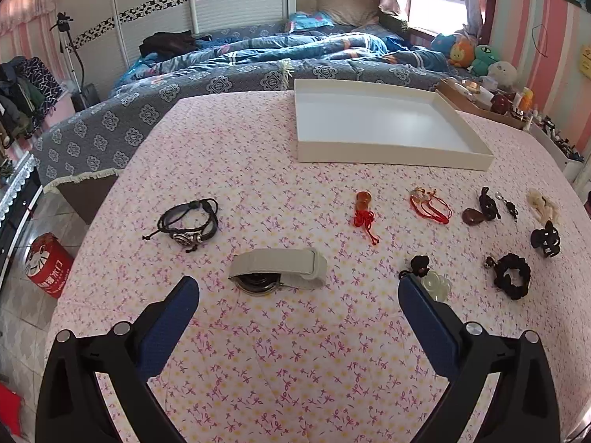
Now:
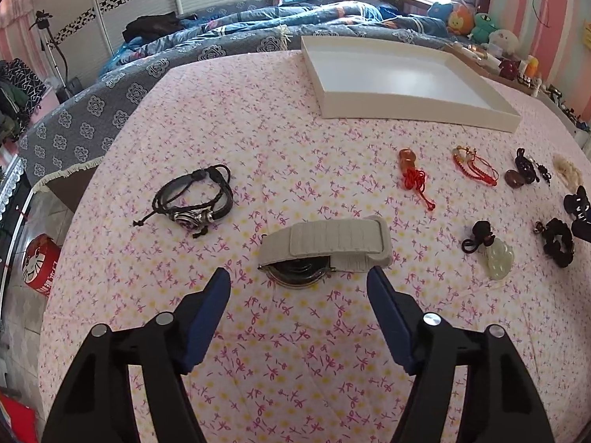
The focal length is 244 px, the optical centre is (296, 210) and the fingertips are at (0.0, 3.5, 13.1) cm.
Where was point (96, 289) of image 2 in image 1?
[108, 284]
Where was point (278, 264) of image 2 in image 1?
[241, 276]
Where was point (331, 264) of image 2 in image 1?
[280, 280]
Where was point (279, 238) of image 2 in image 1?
[243, 258]
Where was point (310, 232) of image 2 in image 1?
[263, 256]
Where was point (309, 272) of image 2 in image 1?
[264, 284]
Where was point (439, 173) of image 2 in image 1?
[390, 213]
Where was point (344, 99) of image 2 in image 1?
[315, 147]
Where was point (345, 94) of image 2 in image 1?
[315, 143]
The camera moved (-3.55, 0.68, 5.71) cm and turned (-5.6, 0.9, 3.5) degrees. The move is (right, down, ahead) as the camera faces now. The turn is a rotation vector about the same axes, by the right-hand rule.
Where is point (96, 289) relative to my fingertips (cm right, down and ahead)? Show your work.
Same point in image 1: (108, 284)
Lens distortion: too large to triangulate
Depth ≈ 14.3 cm
Right of the camera ≈ -16.7 cm
Down from the camera ≈ 6.6 cm
Offset = (right, down, depth) − fingertips = (-16.7, 6.6, 14.3) − (0.0, 3.5, 13.1) = (-16.7, 3.1, 1.2) cm
Between the fingers? no
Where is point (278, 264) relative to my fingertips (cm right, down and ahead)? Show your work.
Same point in image 1: (241, 276)
Lens distortion: small
With the camera's turn undone = (241, 276) rotated by (5.6, -0.9, -3.5) degrees = (242, 254)
Shift in x = 242 − 278 = -36 px
Pixels from centre = 242 − 296 = -54 px
Depth = (focal length × move right − pixels from centre × move ahead) / shift = (244 × (-3.55) − (-54) × 5.71) / (-36) = (-866.2 − (-308.34)) / (-36) = -557.86 / (-36) = 15.5 cm
Right of the camera = (x − centre x) × depth / focal length = (278 − 296) × 15.5 / 244 = -1.1 cm
Down from the camera = (y − centre y) × depth / focal length = (264 − 210) × 15.5 / 244 = 3.4 cm
Offset = (right, down, depth) − fingertips = (-1.1, 3.4, 15.5) − (0.0, 3.5, 13.1) = (-1.1, -0.1, 2.4) cm
Between the fingers? no
